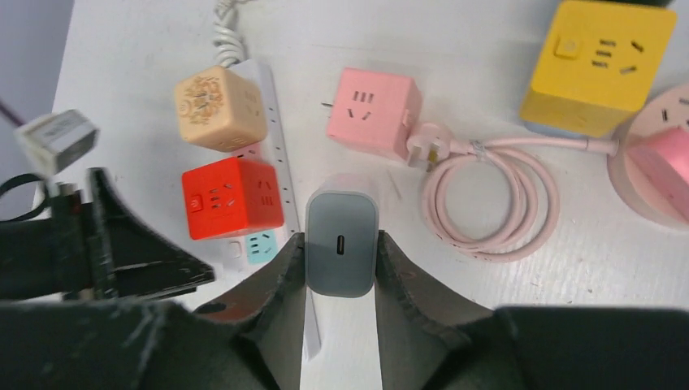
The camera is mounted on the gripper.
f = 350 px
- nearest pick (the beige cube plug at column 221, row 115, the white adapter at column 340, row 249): The white adapter
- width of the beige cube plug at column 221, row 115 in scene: 7.4 centimeters
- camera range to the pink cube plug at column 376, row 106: 27.4 centimeters
